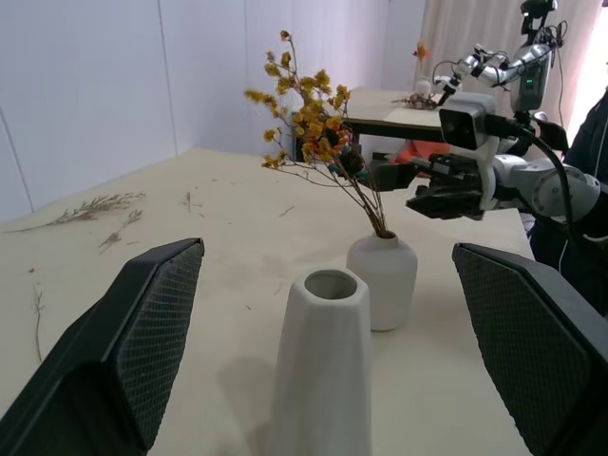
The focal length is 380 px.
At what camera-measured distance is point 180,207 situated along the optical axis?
60.6 cm

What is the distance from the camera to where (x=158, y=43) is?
738mm

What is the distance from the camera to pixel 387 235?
1.109ft

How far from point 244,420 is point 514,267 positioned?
0.25 m

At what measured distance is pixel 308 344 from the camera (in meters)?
0.19

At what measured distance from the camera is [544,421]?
66mm

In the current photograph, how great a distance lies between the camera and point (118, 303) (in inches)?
2.61

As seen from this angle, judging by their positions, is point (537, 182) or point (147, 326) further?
point (537, 182)

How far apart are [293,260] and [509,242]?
320 mm

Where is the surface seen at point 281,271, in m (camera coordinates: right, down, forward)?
(-0.026, 0.049, 0.450)

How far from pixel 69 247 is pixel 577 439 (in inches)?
21.42

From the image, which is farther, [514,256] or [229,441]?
[229,441]

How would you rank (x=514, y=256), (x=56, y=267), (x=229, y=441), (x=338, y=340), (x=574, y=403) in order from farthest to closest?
(x=56, y=267) → (x=229, y=441) → (x=338, y=340) → (x=514, y=256) → (x=574, y=403)

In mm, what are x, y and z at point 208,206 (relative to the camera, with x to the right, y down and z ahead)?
(-155, -38, 614)

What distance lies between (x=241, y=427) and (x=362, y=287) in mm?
153

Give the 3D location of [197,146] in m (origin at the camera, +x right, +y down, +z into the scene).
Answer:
(-0.251, -0.197, 0.889)

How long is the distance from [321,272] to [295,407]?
0.07 meters

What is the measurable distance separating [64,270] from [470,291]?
18.48 inches

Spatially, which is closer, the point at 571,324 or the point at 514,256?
the point at 571,324

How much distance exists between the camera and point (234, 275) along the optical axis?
0.44m

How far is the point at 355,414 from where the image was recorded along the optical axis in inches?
7.91

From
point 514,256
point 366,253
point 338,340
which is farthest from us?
point 366,253

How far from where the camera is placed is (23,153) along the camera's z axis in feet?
1.76
